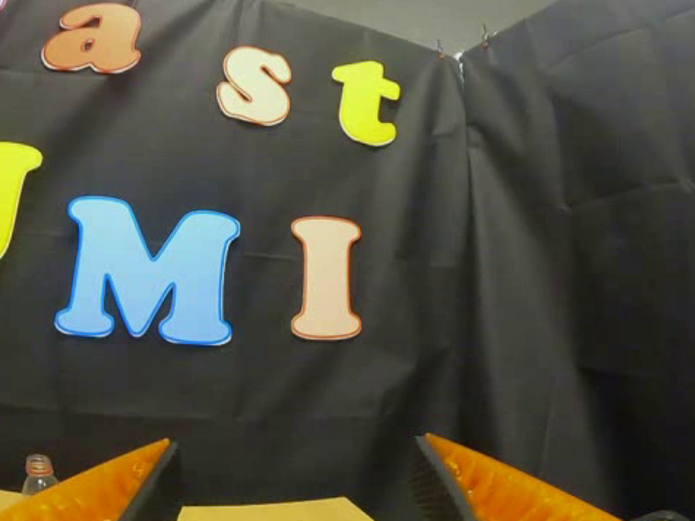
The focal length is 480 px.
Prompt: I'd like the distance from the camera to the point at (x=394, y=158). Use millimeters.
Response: 1219 mm

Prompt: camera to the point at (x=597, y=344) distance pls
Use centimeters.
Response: 85.8 cm

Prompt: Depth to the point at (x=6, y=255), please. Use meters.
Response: 0.741 m

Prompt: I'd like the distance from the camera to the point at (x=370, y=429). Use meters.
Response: 1.009 m

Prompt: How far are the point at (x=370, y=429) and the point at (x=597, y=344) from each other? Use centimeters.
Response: 53.7 cm

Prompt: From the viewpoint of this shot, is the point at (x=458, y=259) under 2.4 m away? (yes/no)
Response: Yes

